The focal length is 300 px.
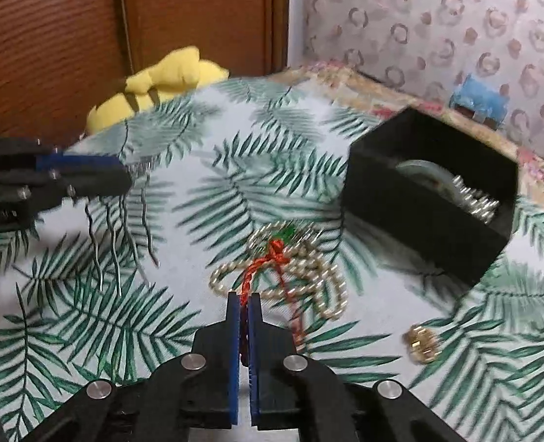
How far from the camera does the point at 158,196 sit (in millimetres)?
244

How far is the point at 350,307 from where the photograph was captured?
0.575 feet

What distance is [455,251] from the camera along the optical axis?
178mm

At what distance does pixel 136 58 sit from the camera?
80.1cm

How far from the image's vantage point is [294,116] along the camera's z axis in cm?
35.4

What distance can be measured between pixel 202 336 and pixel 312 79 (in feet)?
4.325

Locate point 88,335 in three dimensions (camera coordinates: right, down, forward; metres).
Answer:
(-0.113, 0.071, 0.152)

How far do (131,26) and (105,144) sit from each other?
702mm

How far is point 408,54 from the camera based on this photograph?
65.41 inches

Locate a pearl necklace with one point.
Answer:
[309,275]

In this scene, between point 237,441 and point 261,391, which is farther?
point 237,441

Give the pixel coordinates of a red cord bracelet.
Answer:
(260,270)

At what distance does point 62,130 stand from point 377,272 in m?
0.954

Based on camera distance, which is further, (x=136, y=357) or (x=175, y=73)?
(x=175, y=73)

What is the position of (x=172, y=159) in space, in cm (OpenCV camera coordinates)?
(-9.8, -6.2, 28.4)

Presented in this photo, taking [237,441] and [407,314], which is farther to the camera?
[407,314]

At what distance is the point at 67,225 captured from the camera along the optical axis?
8.54 inches

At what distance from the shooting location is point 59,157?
0.500 feet

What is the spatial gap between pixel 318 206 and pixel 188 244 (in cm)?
10.5
